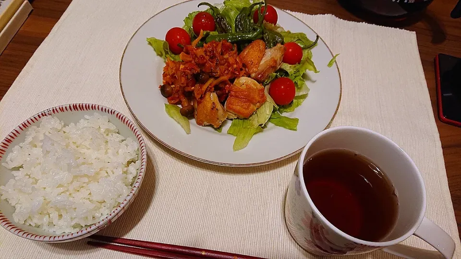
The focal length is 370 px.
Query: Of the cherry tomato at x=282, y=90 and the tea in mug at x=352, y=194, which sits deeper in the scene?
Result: It's the cherry tomato.
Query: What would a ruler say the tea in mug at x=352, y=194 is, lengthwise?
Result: Looks like 79 mm.
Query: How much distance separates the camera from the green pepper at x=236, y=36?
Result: Looks like 414 mm.
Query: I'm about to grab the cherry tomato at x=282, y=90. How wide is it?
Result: 28 mm, roughly.
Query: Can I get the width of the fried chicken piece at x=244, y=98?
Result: Best guess: 45 mm.
